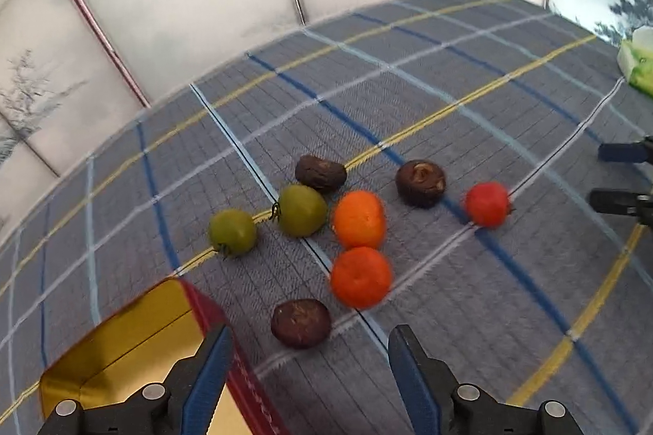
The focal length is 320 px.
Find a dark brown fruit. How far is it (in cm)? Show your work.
Location: (301, 324)
Edge pixels: (270, 323), (331, 323)
Size in pixels = 331 − 270 = 61 px
Physical size ≈ 3.6 cm
Distance = focal length × physical size / size in pixels = 320 × 3.6 / 61 = 18.9 cm
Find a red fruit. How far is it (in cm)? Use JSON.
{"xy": [487, 199], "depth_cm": 19.0}
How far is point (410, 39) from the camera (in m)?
0.365
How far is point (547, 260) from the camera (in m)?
0.181
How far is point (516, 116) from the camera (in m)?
0.252
